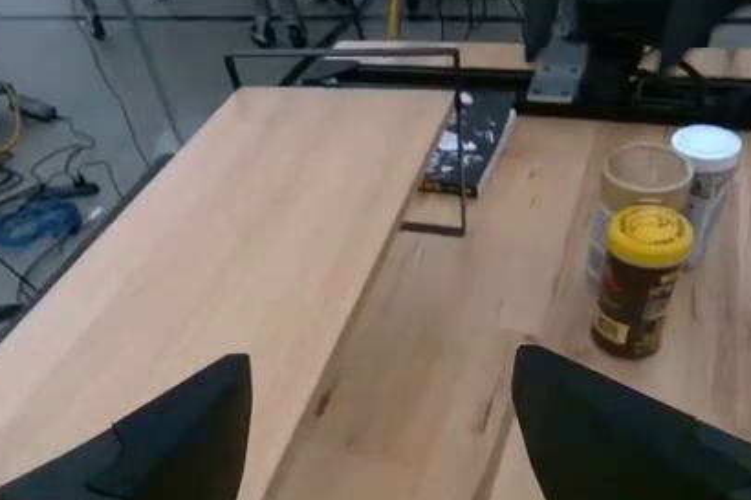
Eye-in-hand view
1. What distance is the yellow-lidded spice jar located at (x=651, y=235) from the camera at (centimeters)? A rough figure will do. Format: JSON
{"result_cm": 37}
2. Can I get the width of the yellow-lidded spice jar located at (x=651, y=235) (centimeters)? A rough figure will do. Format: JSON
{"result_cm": 4}
